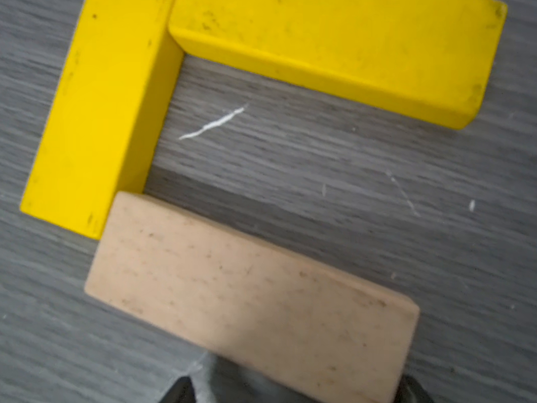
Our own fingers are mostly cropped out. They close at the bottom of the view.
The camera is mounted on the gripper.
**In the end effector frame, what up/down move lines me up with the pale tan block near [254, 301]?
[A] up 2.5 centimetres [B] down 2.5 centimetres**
A

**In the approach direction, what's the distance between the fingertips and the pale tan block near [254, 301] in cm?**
0.6 centimetres

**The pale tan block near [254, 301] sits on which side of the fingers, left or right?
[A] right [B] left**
B

